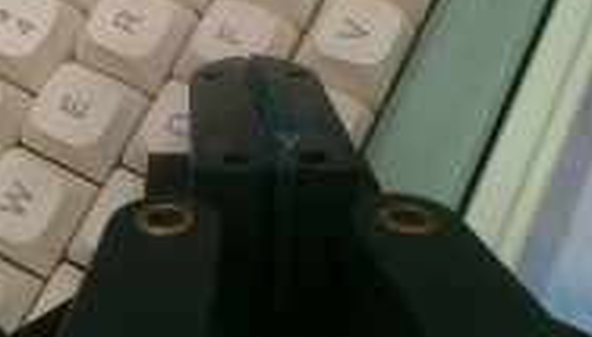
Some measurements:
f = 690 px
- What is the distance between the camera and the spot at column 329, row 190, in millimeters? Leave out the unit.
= 84
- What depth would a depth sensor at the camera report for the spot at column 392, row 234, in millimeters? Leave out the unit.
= 77
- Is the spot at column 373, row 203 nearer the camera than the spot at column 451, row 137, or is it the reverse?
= spot at column 373, row 203
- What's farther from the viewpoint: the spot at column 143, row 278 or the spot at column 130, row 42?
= spot at column 130, row 42
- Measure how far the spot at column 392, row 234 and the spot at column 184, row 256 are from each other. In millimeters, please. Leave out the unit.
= 23
